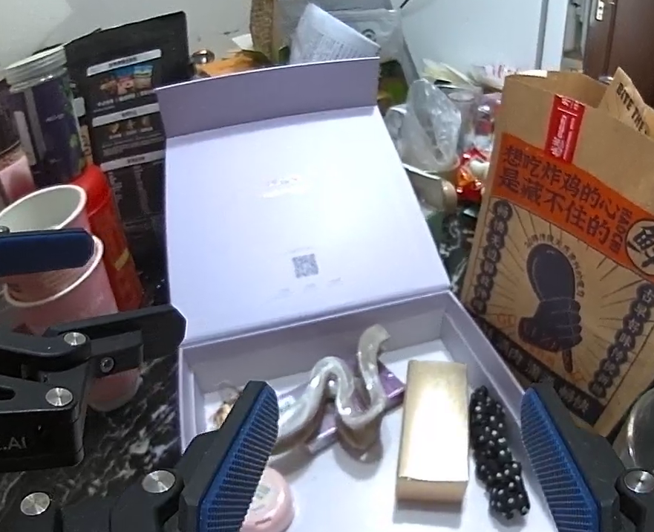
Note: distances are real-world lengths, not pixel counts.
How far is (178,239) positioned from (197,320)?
7.6 cm

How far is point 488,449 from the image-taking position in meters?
0.27

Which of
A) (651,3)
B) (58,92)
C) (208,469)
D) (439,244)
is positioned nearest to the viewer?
(208,469)

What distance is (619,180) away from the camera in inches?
8.00

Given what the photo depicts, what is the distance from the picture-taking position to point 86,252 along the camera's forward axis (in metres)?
0.20

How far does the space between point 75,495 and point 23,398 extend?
0.28 m

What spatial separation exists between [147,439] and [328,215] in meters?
0.24

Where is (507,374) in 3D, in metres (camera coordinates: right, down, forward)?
(0.121, 0.074, 0.287)

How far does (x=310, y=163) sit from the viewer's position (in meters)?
0.42

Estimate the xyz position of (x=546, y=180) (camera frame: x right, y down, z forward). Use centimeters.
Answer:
(13.0, -5.2, 24.8)

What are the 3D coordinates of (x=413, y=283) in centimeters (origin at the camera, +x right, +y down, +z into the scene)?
(6.9, 1.4, 36.0)

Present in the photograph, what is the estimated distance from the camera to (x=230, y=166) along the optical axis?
1.352 ft

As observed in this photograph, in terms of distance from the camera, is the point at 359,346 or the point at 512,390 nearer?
the point at 512,390

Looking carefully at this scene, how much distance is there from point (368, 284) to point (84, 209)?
221 mm

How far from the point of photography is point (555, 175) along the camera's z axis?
0.24 meters

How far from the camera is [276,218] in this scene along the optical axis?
385 millimetres

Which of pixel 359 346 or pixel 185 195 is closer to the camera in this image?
pixel 359 346

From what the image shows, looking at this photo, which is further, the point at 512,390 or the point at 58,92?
the point at 58,92

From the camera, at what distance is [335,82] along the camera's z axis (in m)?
0.43

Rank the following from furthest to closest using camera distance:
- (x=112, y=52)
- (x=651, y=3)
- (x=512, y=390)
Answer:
1. (x=651, y=3)
2. (x=112, y=52)
3. (x=512, y=390)

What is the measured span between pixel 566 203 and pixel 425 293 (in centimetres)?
14.5

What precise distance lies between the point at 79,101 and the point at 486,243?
1.383 ft

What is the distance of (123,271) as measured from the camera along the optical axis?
0.42 meters
